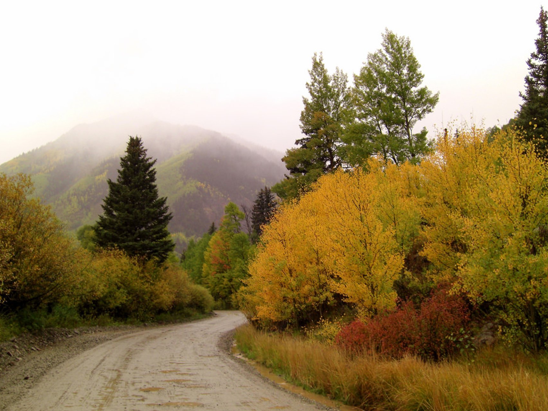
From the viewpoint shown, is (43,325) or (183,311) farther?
(183,311)

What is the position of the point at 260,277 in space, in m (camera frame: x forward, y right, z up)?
(20.42, -0.80, -4.25)

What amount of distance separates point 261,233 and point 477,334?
42883mm

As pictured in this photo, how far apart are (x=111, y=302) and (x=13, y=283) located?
41.7 feet

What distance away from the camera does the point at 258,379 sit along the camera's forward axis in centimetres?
1101

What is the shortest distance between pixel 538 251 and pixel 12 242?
2023 cm

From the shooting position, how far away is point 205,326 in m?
32.6

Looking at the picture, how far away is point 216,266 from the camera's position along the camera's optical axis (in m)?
59.3

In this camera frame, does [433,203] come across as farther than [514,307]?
Yes

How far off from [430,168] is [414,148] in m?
6.79

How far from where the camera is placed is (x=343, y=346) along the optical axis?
11545mm

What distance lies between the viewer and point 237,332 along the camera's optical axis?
75.5ft

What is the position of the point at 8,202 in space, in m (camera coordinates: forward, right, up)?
(16.42, -12.65, 0.12)

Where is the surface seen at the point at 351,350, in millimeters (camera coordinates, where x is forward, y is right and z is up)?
(11037, 2456, -4583)

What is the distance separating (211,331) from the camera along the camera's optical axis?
2831 cm

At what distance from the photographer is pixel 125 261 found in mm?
28929

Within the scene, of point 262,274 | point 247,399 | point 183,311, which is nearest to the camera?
point 247,399

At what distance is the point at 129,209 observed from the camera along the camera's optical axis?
3194 cm

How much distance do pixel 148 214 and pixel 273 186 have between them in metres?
13.0

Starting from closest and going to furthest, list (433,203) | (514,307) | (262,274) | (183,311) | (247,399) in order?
(247,399), (514,307), (433,203), (262,274), (183,311)

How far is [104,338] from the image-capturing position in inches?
801

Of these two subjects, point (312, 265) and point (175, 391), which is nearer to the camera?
point (175, 391)

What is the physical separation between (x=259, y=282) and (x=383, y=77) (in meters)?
16.3
